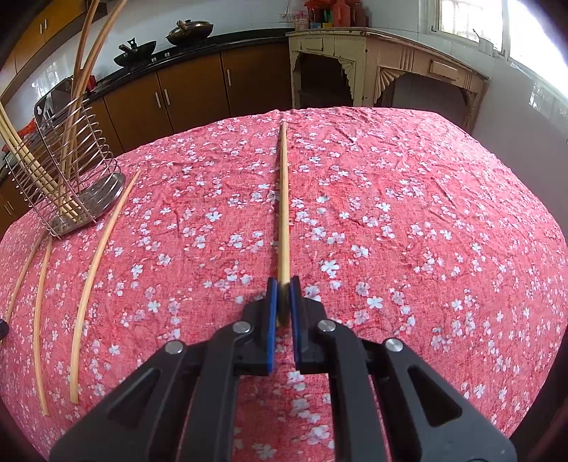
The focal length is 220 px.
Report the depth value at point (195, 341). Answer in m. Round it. about 0.11 m
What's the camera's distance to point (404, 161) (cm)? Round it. about 22 cm
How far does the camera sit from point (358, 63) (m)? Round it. about 0.48 m
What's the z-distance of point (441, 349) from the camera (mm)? about 92 mm
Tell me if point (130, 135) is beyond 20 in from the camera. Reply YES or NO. YES
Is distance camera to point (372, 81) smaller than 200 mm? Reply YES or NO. NO
